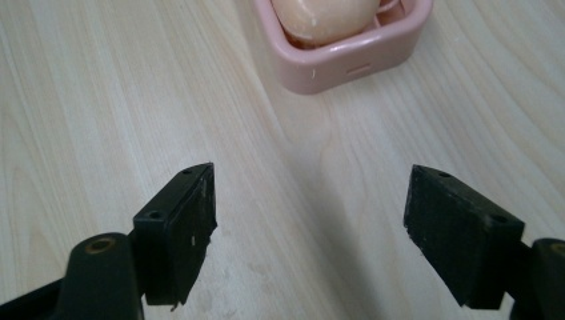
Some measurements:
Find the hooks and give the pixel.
The camera can't see the hooks from here.

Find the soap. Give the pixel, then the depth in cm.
column 323, row 18, 13.8 centimeters

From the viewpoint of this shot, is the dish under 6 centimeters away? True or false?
False

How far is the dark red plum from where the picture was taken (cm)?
I don't see the dark red plum anywhere in the frame.

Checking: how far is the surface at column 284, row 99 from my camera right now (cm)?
Approximately 17.3 centimeters.

